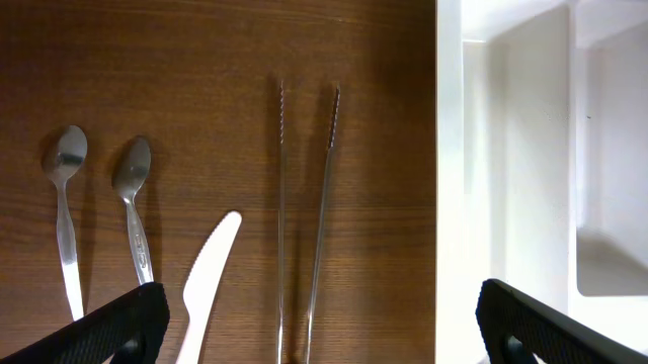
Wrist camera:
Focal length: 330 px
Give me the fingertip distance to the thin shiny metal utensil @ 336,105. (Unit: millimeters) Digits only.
179

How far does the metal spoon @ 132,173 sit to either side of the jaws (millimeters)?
left 137

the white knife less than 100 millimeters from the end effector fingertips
Nope

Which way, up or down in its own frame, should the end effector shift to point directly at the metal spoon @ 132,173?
down

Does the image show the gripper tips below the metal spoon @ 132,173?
Yep

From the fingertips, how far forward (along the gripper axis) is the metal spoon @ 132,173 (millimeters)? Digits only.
141

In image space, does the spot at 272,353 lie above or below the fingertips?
Below

